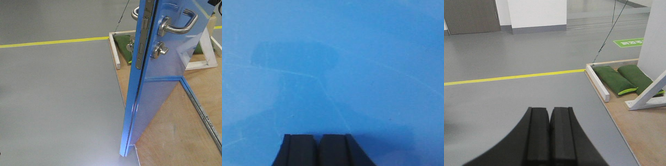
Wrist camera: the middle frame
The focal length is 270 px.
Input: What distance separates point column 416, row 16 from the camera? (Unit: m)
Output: About 0.125 metres
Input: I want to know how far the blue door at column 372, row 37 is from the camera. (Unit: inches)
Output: About 4.9 inches
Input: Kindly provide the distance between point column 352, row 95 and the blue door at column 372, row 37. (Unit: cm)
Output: About 2.8 centimetres
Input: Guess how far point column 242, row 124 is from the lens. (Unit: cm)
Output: About 12.2 centimetres
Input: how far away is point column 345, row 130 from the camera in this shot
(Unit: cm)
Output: About 12.5 centimetres
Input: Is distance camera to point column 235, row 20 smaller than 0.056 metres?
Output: No
